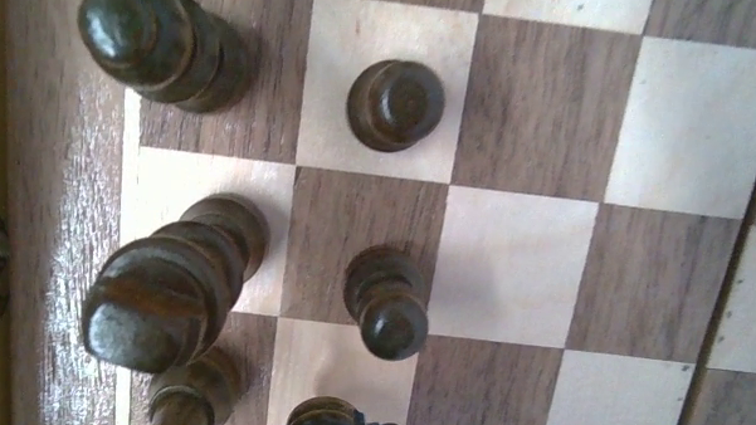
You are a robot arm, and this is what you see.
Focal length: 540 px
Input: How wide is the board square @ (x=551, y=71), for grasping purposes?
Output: A grasp on the board square @ (x=551, y=71) requires a jaw opening of about 29 millimeters.
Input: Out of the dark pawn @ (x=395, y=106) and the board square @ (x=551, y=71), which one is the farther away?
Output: Comparing the dark pawn @ (x=395, y=106) with the board square @ (x=551, y=71), the object at greater depth is the board square.
